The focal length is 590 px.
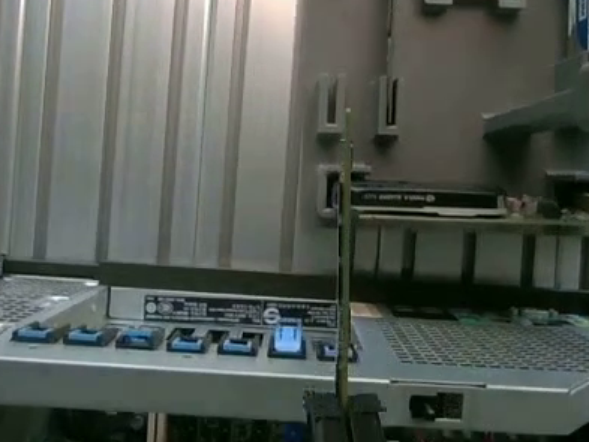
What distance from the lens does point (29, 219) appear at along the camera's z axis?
38.3cm

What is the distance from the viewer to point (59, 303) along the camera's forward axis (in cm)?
31.0

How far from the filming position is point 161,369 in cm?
21.8

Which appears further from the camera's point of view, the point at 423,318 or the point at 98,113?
the point at 98,113

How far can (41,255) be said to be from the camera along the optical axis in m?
0.385

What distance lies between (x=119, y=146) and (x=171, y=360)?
19.5 centimetres

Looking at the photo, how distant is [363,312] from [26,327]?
0.589 feet

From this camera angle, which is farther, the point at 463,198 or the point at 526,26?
the point at 526,26

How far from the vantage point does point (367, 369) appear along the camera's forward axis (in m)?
0.232

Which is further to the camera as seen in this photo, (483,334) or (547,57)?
(547,57)

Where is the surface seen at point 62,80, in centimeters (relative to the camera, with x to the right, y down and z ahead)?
(-14.9, -9.1, 37.9)

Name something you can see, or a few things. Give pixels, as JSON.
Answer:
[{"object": "ram", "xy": [348, 259]}]

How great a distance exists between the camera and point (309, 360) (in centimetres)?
23.9

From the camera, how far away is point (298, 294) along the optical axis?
372 millimetres

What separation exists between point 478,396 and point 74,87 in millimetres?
304

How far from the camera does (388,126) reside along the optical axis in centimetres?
35.5

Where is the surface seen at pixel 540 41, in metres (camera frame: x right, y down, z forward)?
(0.160, -0.117, 0.373)

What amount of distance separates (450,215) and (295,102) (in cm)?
13.1
